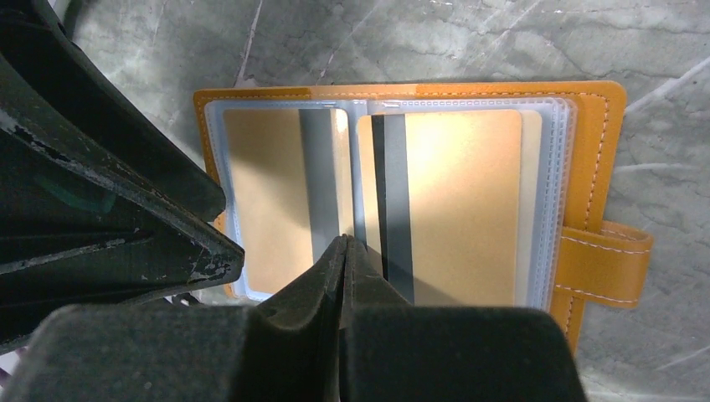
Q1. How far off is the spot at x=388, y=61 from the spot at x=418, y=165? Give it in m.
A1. About 0.039m

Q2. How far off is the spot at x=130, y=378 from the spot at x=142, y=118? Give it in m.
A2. About 0.125m

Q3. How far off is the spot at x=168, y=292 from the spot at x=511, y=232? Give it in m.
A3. About 0.113m

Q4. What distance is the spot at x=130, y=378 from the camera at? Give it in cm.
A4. About 2.9cm

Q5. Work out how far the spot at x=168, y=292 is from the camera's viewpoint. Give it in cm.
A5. About 11.8cm

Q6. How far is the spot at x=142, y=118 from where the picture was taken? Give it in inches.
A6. About 5.1in

